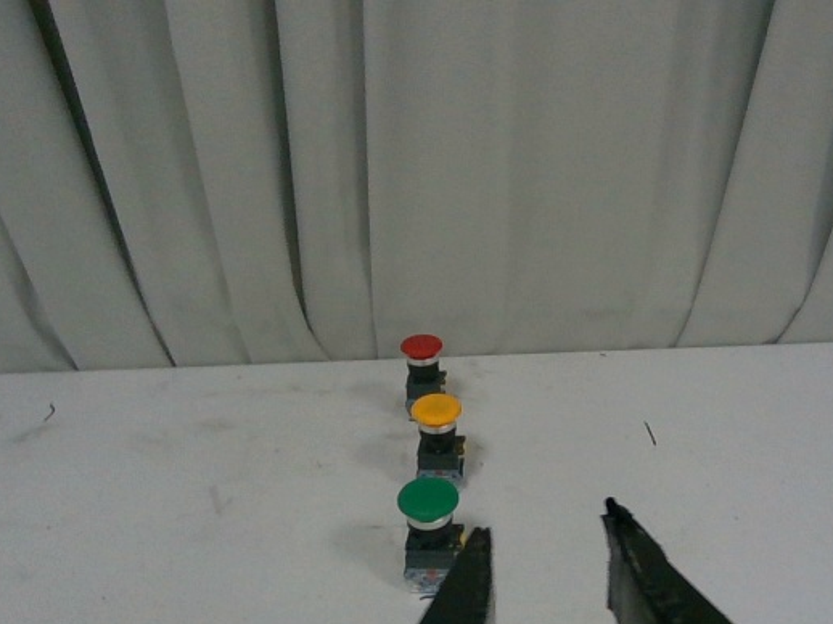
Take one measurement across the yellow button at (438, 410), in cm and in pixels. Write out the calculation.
Real size ≈ 3.6 cm
Edges: (412, 410), (460, 410)
Size in the image = 460 − 412 = 48 px
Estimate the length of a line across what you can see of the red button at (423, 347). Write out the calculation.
Real size ≈ 3.6 cm
Edges: (401, 347), (441, 347)
Size in the image = 441 − 401 = 40 px
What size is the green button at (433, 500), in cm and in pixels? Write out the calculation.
Real size ≈ 3.7 cm
Edges: (398, 500), (457, 500)
Size in the image = 457 − 398 = 59 px
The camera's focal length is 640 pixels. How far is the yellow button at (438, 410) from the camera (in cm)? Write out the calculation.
Depth = focal length × real size / size in the image = 640 × 3.6 / 48 = 48.0 cm
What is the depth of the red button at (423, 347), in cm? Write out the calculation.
Depth = focal length × real size / size in the image = 640 × 3.6 / 40 = 57.6 cm
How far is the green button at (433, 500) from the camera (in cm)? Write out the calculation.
Depth = focal length × real size / size in the image = 640 × 3.7 / 59 = 40.1 cm
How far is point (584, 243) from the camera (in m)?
0.630
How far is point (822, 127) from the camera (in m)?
0.572
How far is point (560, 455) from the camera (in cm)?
55.6
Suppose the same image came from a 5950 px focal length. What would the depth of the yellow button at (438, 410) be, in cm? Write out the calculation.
Depth = focal length × real size / size in the image = 5950 × 3.6 / 48 = 446.2 cm
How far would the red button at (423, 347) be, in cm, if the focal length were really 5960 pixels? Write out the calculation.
Depth = focal length × real size / size in the image = 5960 × 3.6 / 40 = 536.4 cm
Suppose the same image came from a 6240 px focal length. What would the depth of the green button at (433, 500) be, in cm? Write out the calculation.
Depth = focal length × real size / size in the image = 6240 × 3.7 / 59 = 391.3 cm
